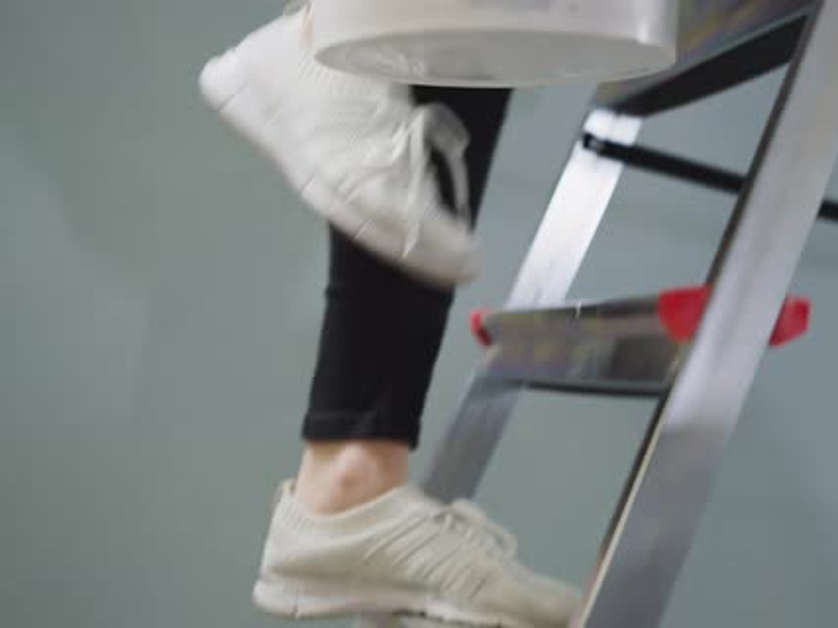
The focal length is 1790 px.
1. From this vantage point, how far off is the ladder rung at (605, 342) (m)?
Looks like 1.452 m.
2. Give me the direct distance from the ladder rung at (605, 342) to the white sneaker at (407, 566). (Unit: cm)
Estimated: 25.3 cm.
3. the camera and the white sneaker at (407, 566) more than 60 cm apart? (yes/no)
yes
